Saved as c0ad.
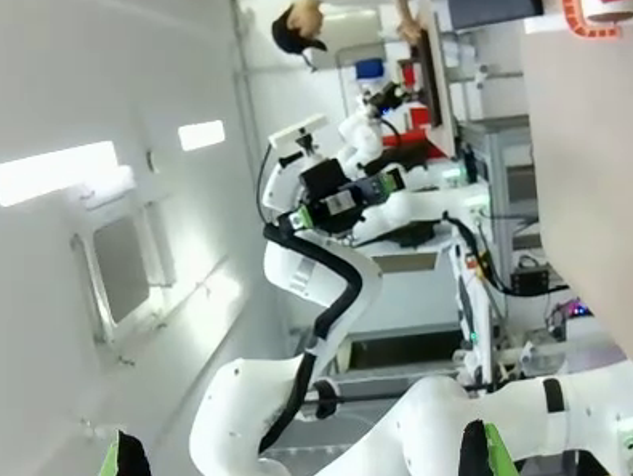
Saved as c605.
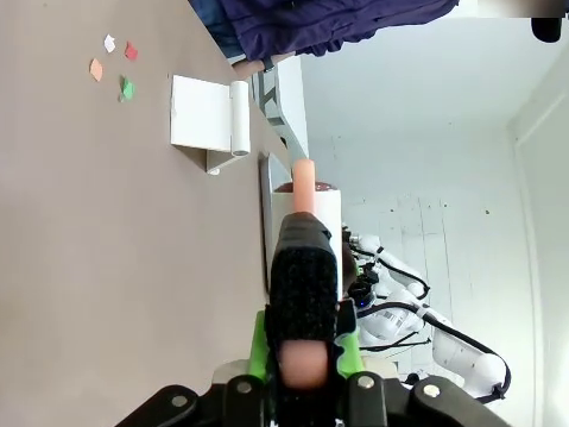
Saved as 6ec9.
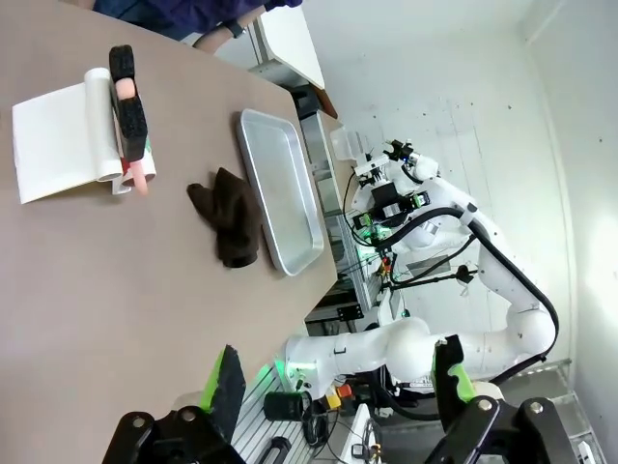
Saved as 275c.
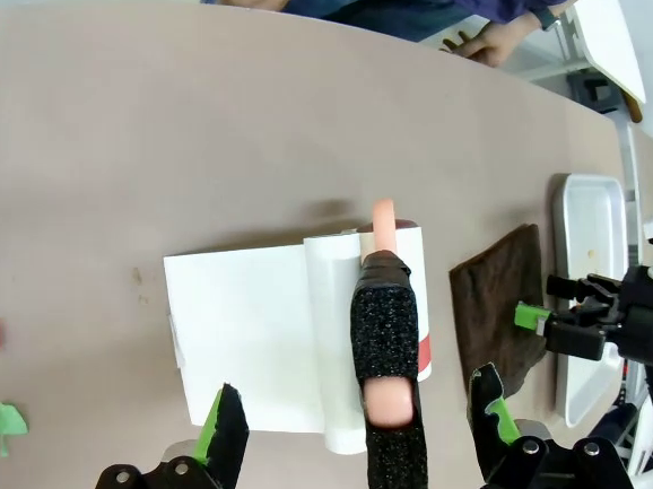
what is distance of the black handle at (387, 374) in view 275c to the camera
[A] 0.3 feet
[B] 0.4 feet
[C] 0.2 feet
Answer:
B
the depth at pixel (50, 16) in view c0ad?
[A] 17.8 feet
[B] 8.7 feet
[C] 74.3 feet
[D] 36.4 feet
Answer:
B
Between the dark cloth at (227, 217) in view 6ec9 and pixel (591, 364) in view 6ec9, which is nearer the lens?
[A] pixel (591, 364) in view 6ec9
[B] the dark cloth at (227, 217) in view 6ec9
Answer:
B
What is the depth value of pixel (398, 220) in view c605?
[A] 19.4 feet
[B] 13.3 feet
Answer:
B
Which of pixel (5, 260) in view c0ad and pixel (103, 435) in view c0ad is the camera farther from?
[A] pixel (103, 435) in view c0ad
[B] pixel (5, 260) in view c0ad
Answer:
A
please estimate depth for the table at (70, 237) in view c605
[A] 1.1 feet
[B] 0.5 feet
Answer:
A
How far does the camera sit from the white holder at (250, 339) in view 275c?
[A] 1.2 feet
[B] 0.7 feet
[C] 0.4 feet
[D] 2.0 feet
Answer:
B
